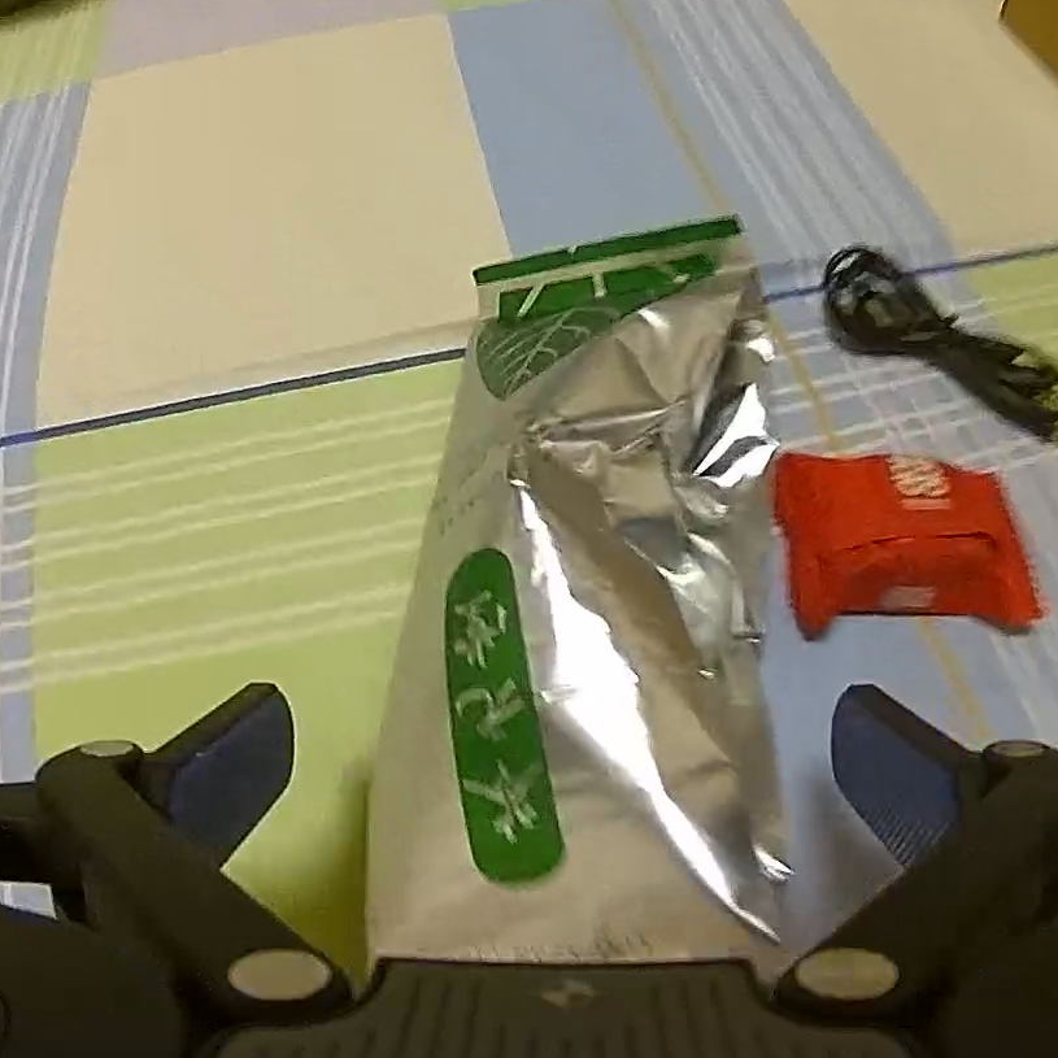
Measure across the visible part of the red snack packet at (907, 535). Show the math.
True size: about 3.8 cm
Opposite edges: (904, 456), (911, 613)
Apparent size = sqrt((911 - 904)^2 + (613 - 456)^2) = 157 px
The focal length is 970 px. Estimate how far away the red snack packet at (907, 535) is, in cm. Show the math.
Depth = focal length * true size / apparent size = 970 * 3.8 / 157 = 23.5 cm
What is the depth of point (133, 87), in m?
0.332
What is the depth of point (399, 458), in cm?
24.9
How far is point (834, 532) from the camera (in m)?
0.219
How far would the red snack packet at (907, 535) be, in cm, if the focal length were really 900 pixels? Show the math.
Depth = focal length * true size / apparent size = 900 * 3.8 / 157 = 21.8 cm
